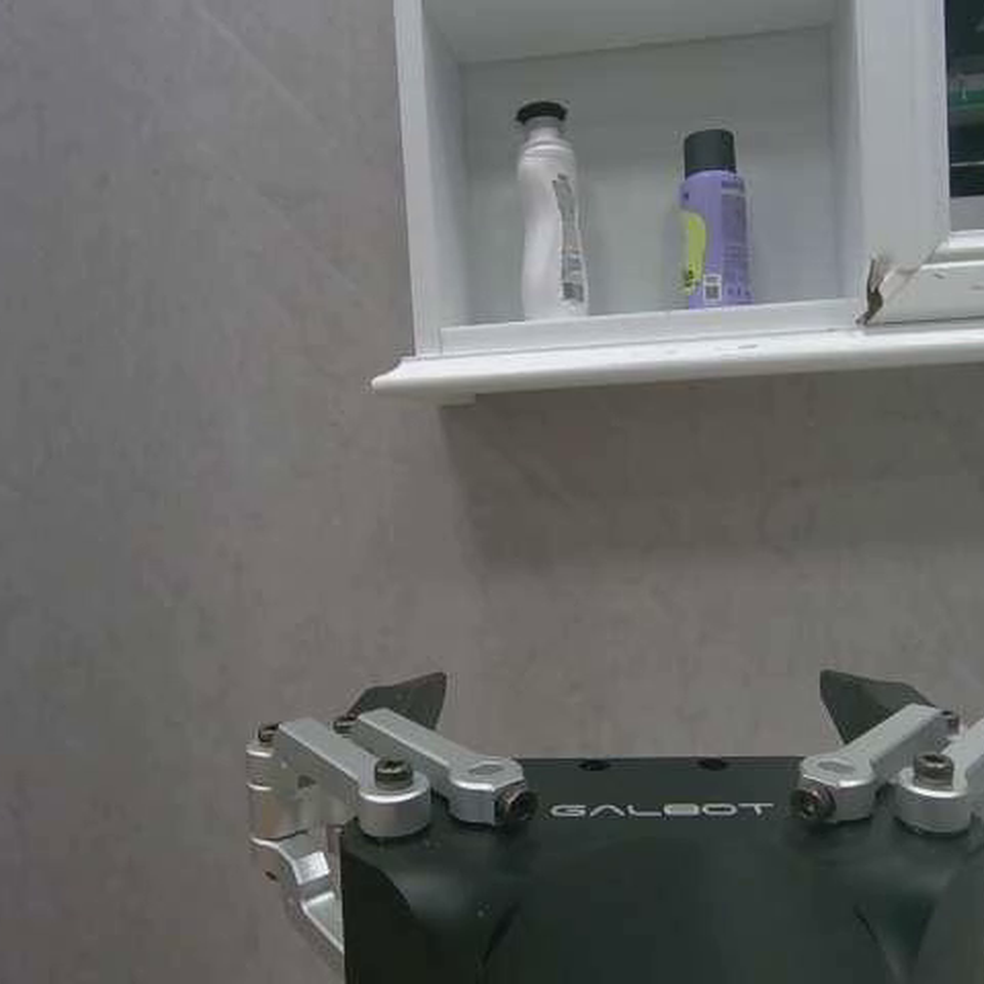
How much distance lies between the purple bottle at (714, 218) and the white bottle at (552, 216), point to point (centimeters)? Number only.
8.0

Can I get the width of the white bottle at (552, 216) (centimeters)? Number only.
2.8

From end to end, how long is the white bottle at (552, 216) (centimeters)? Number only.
11.2

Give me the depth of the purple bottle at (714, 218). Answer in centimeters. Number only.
40.1

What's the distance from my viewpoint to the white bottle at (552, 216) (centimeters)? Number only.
40.4

